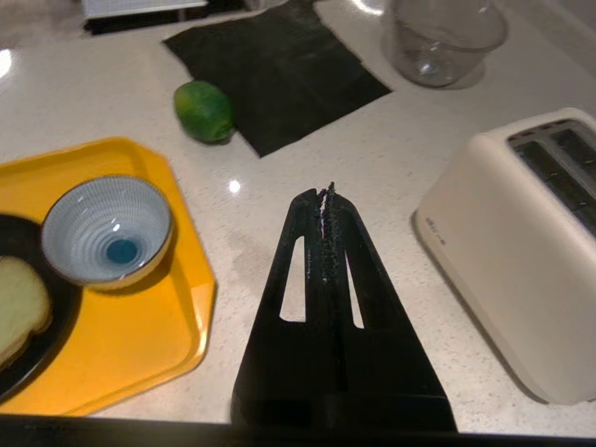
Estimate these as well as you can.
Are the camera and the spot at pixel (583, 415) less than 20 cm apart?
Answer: no
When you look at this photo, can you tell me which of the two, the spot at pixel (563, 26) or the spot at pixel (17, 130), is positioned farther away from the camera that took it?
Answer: spot at pixel (563, 26)
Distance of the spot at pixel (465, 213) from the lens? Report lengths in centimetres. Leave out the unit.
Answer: 37.9
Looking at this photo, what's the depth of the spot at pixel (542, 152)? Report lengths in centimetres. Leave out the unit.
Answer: 34.0
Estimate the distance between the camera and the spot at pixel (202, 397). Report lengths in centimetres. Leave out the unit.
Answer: 35.2
